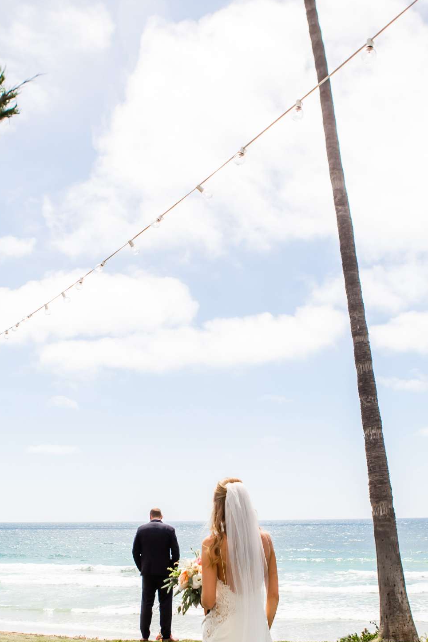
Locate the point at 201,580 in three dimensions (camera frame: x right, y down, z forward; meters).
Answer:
(-0.10, 2.16, 4.47)

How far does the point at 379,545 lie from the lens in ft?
29.6

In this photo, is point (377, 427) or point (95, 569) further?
point (95, 569)

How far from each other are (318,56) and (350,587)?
81.6ft

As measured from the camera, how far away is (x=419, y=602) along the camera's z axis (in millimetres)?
22494

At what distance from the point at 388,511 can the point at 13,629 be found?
11595 mm

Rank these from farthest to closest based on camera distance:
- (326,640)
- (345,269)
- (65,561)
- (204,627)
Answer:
1. (65,561)
2. (326,640)
3. (345,269)
4. (204,627)

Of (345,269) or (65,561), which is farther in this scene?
(65,561)

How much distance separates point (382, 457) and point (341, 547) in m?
55.2

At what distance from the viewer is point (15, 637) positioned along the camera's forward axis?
28.8 ft

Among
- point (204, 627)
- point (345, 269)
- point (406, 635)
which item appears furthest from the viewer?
point (345, 269)

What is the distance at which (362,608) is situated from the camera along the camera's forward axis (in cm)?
2051

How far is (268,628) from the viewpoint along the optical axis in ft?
13.4

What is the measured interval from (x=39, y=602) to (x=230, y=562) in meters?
21.1

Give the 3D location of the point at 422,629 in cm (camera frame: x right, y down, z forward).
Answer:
(591, 873, 1549)

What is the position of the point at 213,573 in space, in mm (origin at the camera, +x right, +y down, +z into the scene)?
(-2, 1906, 4063)

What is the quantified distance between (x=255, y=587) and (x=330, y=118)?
9.15 m

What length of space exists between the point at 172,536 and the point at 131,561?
34.9m

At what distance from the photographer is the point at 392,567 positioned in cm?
873

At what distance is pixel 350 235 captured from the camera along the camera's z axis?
1040cm

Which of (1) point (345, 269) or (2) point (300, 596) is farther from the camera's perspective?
(2) point (300, 596)

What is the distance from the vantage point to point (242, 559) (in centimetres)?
404

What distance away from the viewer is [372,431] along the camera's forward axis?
937 cm
